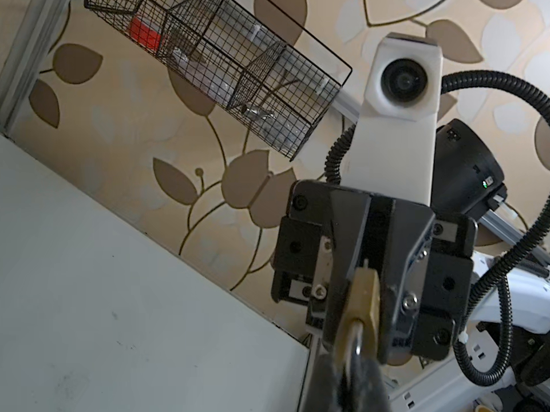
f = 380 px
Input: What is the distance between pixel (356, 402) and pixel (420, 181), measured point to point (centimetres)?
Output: Roughly 12.8 centimetres in a straight line.
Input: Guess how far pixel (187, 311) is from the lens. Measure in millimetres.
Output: It's 703 millimetres away.
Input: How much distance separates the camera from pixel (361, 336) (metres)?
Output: 0.105 metres.
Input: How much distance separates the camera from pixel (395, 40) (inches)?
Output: That's 6.5 inches.
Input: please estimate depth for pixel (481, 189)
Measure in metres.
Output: Depth: 0.244 metres.
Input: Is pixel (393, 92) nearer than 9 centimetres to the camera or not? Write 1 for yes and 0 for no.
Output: 0
